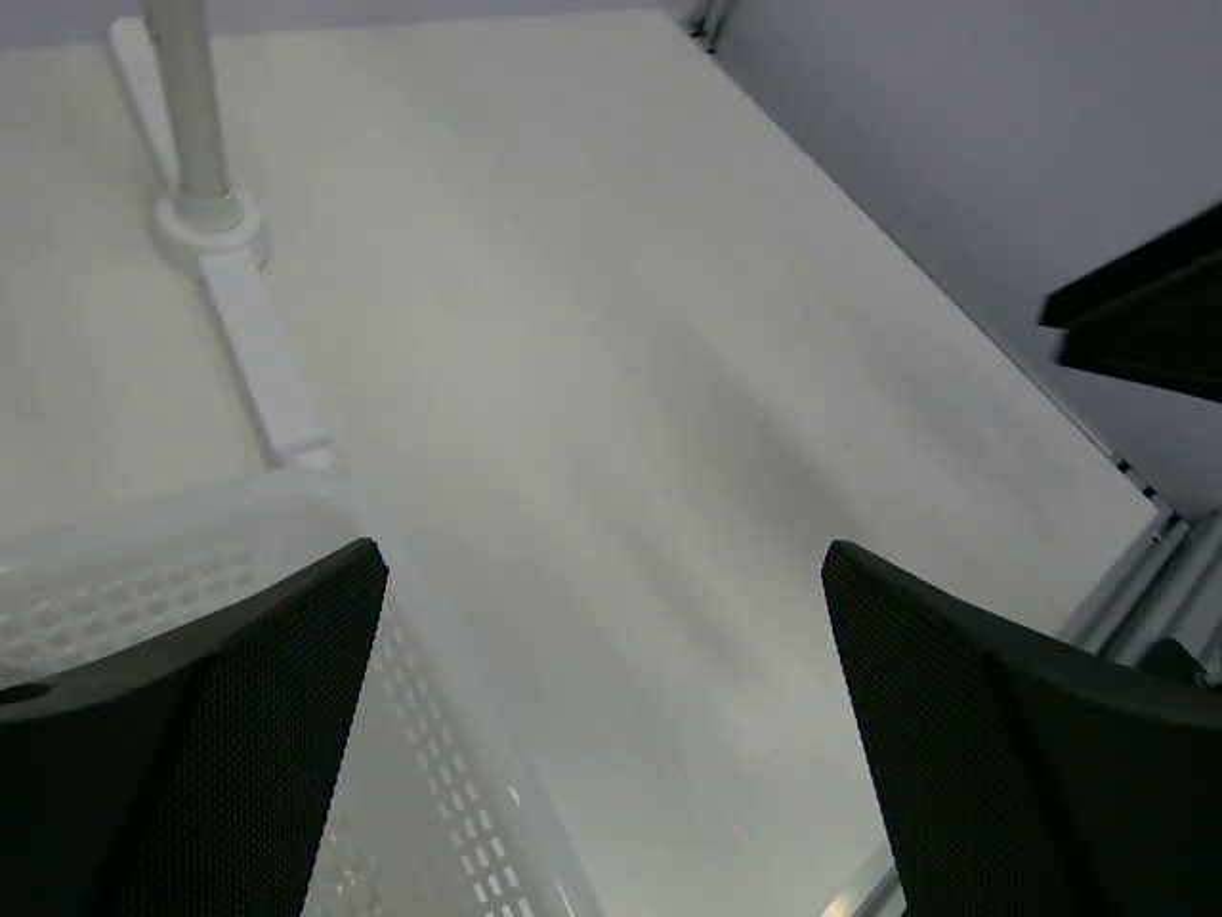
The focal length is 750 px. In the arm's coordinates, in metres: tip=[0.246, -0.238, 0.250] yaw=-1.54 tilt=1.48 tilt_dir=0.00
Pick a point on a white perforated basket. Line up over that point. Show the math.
White perforated basket: pixel (443, 826)
Going straight down, the gripper lands at: (483, 735)
Gap right in the image ≈ -0.004 m
Gap up in the image ≈ -0.022 m
Image right, in the arm's axes = (cos(yaw), sin(yaw)) = (cos(-1.54), sin(-1.54)) = (0.031, -1.000)
Image up, in the arm's axes = (-sin(yaw), cos(yaw)) = (1.000, 0.031)
Move = gap right * image right + gap up * image up = -0.004 * (0.031, -1.000) + (-0.022) * (1.000, 0.031) = (-0.022, 0.003) m
Target = tip + move = (0.246, -0.238) + (-0.022, 0.003) = (0.224, -0.235) m
Length of the move = sqrt((-0.022)^2 + 0.003^2) = 0.022 m
Lined up already (within 0.02 m)? 0.022 >= 0.02, so no
